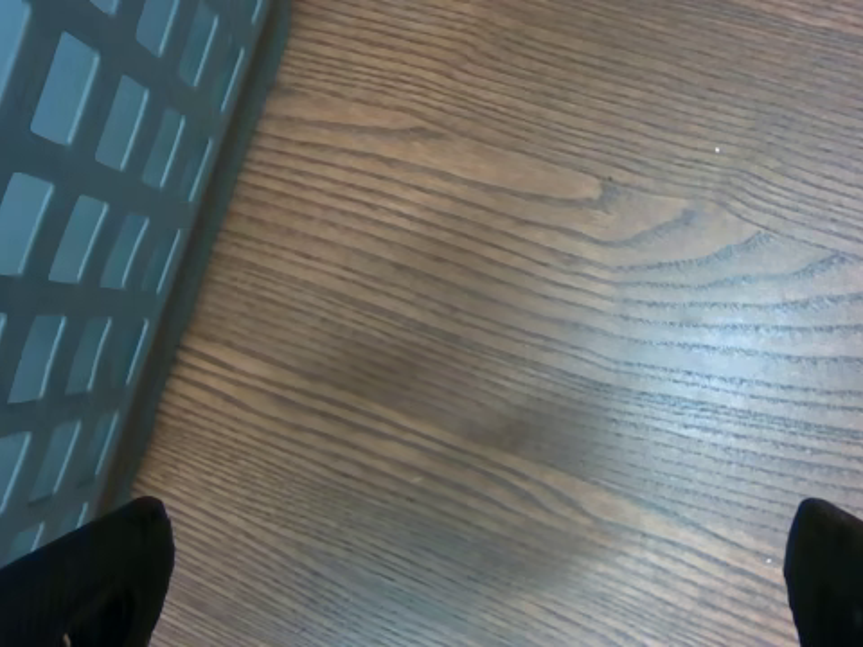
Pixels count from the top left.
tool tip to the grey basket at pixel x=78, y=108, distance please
14.3cm
